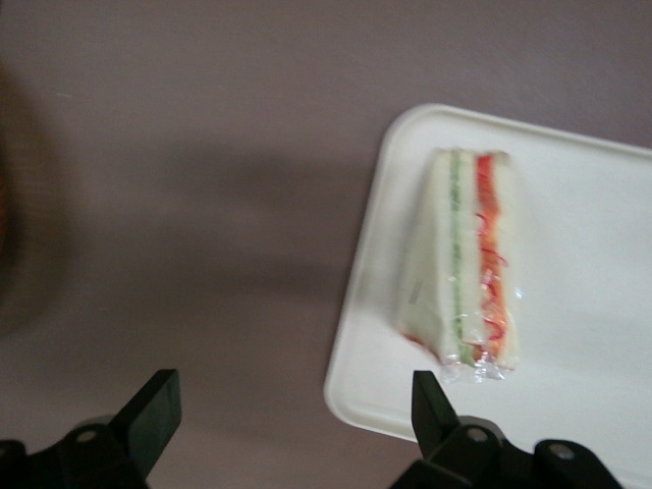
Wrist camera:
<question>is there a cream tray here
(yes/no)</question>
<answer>yes</answer>
